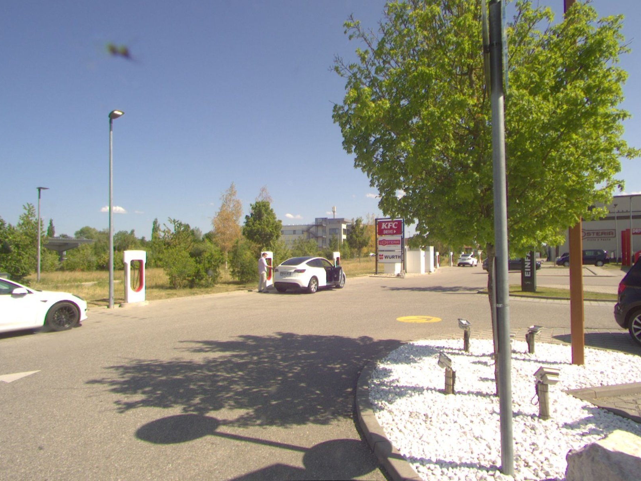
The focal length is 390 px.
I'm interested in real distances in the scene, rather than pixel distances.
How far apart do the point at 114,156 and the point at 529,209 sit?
1313 centimetres

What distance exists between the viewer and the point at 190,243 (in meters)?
44.4

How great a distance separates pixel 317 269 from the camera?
1842cm

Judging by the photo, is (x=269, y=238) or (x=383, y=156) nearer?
(x=383, y=156)

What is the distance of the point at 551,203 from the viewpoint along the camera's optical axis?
11.3ft

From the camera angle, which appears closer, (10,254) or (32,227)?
(10,254)

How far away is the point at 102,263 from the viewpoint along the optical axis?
36.1 meters

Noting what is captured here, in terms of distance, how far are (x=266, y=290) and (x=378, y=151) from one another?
15346 millimetres

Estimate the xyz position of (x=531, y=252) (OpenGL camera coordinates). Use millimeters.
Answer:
(1868, -106, -3436)

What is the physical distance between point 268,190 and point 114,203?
33458mm

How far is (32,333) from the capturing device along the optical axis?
8.96 meters

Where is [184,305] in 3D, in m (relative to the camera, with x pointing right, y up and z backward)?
(-4.68, -2.16, -13.68)

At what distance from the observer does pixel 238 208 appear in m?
45.0

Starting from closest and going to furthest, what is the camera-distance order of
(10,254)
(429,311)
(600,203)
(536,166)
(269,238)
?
(536,166), (600,203), (429,311), (10,254), (269,238)

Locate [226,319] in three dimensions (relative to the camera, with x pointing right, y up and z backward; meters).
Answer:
(-2.48, -1.99, -10.40)

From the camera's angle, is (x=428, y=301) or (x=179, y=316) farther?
(x=428, y=301)

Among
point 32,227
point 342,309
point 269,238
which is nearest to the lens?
point 342,309

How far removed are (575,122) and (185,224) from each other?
4436cm

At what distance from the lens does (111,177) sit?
1304 cm

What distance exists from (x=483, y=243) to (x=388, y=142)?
1.27 meters

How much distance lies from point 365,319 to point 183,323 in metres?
4.45

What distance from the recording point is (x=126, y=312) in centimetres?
1212

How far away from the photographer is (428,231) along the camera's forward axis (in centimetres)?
421
